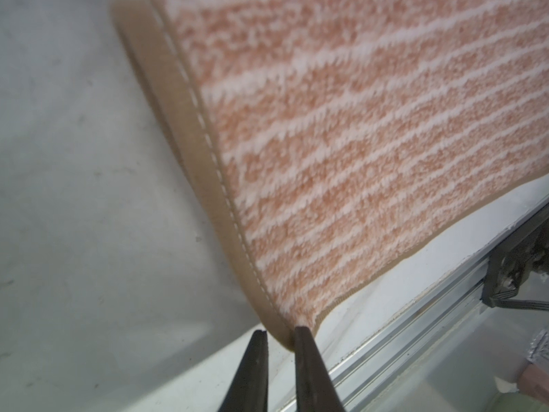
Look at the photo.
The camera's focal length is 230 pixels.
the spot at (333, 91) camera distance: 0.065 m
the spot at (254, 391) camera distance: 0.063 m
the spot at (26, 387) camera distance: 0.066 m
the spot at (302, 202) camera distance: 0.077 m
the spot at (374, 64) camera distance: 0.070 m
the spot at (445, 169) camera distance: 0.118 m
